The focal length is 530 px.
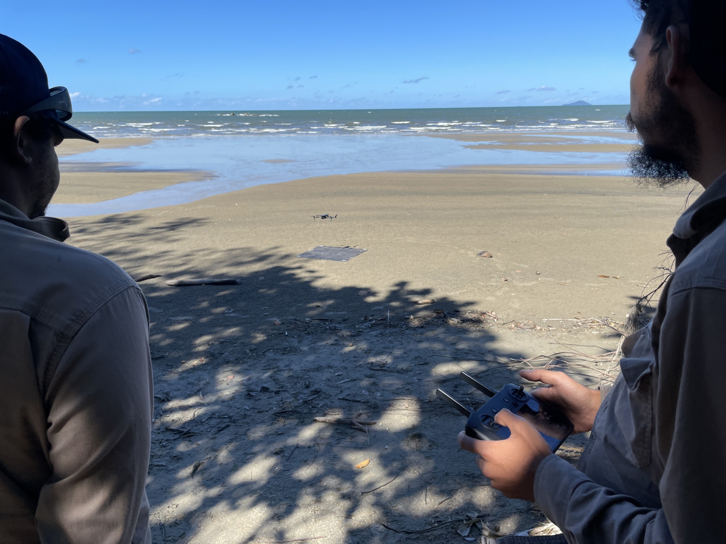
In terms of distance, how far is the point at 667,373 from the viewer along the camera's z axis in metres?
1.03

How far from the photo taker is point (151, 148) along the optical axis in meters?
30.1

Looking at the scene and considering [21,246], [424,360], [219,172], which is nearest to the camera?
[21,246]

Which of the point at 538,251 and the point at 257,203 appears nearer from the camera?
the point at 538,251

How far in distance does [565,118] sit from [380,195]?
226 ft

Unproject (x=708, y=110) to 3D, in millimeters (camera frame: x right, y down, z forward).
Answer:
(749, -350, 1150)

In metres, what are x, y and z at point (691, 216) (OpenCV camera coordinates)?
(0.68, -0.12, 1.09)

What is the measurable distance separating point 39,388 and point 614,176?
713 inches

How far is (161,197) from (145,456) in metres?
13.7

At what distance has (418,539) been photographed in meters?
2.58

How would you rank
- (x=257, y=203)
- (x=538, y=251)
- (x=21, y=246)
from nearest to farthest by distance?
1. (x=21, y=246)
2. (x=538, y=251)
3. (x=257, y=203)

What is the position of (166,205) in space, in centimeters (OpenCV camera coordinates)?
(-462, -155, 1246)

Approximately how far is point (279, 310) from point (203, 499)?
9.51 ft

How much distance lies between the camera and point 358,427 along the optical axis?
3500mm

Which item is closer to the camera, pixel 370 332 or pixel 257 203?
pixel 370 332

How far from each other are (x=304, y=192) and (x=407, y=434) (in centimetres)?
1149

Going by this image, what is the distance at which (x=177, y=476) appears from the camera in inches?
120

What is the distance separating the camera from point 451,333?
4969mm

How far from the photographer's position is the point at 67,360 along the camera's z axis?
1.18 meters

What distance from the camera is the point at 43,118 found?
4.77 ft

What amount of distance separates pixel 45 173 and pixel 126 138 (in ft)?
141

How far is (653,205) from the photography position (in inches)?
460

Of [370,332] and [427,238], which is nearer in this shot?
[370,332]
